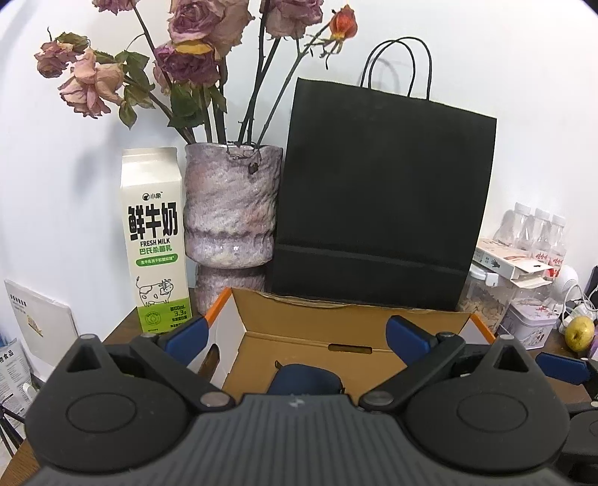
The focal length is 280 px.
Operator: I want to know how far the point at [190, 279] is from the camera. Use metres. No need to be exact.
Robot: 0.38 metres
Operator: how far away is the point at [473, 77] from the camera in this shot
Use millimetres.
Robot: 326 millimetres
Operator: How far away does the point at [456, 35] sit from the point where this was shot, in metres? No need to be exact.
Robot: 0.30 metres
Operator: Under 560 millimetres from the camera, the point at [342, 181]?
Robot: Yep
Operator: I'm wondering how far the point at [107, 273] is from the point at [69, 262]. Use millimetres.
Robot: 136 millimetres
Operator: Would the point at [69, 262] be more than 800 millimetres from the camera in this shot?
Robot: Nope
